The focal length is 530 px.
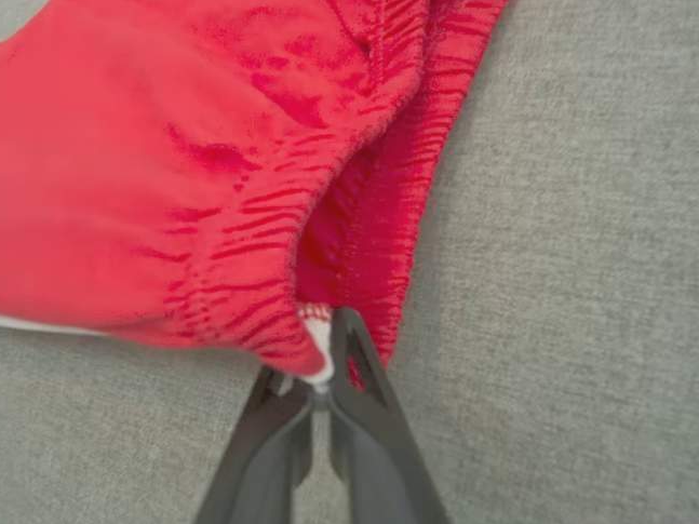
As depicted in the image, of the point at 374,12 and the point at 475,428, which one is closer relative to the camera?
the point at 475,428

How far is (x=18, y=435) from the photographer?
0.171 meters

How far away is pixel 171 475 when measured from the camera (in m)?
0.143

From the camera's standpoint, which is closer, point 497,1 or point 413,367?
point 413,367

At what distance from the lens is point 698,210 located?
0.378 feet

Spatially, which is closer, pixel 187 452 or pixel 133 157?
pixel 187 452

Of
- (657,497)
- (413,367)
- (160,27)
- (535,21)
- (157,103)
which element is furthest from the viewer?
(160,27)

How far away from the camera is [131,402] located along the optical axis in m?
0.155

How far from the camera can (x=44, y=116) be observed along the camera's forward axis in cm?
18.9

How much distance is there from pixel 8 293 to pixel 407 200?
0.124m

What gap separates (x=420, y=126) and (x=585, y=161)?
0.132 feet

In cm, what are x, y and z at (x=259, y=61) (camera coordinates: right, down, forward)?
(-2.8, -6.3, 16.8)

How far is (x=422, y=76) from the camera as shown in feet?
0.489

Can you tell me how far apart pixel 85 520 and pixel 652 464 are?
150mm

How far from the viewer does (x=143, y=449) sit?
0.149m

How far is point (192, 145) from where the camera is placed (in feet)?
0.511

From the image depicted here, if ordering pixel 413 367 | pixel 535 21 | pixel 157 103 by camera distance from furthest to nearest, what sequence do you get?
pixel 157 103 → pixel 535 21 → pixel 413 367

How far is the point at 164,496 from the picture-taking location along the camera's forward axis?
0.142 m

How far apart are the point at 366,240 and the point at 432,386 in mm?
39

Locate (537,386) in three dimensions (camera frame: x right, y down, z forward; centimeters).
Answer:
(3.9, 2.6, 11.5)

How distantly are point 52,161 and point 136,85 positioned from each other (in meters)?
0.038

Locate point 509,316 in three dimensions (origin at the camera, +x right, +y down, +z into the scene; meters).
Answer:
(0.035, 0.012, 0.121)

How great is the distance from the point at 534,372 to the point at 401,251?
0.040m
